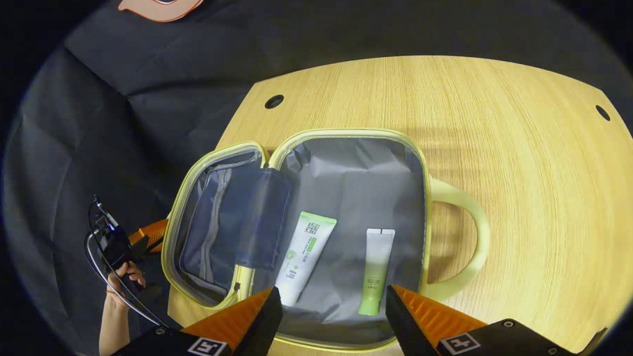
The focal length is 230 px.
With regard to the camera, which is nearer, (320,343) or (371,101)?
(320,343)

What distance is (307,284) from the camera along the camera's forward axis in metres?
0.280

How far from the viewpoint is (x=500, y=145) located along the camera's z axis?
0.274 metres

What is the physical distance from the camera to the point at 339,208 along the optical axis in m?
0.331

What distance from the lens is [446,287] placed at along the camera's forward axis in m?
0.184

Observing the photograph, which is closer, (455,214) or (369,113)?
(455,214)

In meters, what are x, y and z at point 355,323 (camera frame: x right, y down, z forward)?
(0.047, 0.206, 0.222)

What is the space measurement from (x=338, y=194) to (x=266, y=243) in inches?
5.42

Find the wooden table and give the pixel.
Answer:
[541, 170]

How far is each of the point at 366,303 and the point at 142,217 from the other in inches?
33.30

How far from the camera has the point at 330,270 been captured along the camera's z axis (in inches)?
11.18

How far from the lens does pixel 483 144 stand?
28.9 centimetres

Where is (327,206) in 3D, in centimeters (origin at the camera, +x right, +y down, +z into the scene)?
(1.7, 4.9, 34.2)

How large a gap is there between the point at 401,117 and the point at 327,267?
318mm

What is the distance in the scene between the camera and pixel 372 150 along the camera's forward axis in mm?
312

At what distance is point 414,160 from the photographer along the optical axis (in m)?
0.262

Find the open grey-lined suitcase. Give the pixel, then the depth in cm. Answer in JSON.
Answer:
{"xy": [360, 178], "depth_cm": 33.9}

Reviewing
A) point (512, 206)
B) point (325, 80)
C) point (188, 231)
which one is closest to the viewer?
point (512, 206)

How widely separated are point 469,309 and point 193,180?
538 mm
